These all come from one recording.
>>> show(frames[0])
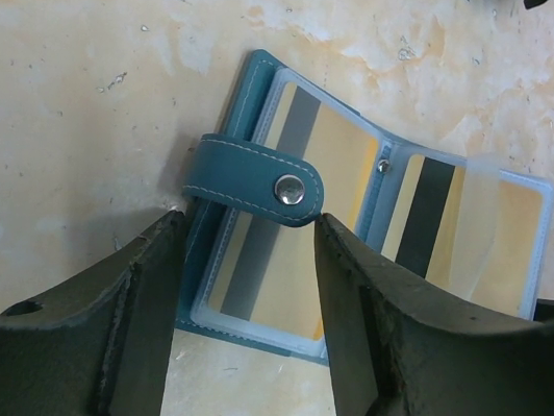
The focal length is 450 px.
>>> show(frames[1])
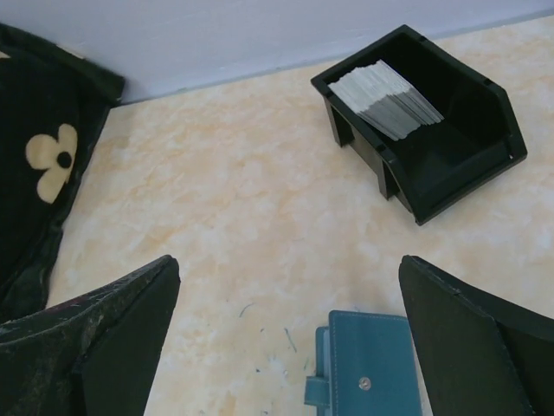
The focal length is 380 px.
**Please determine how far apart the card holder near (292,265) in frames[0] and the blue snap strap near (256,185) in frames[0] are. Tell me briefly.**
Looks like 40 millimeters.

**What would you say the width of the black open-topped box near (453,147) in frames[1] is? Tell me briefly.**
Probably around 137 millimeters.

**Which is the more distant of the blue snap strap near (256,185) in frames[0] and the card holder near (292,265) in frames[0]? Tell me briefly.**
The more distant is the card holder.

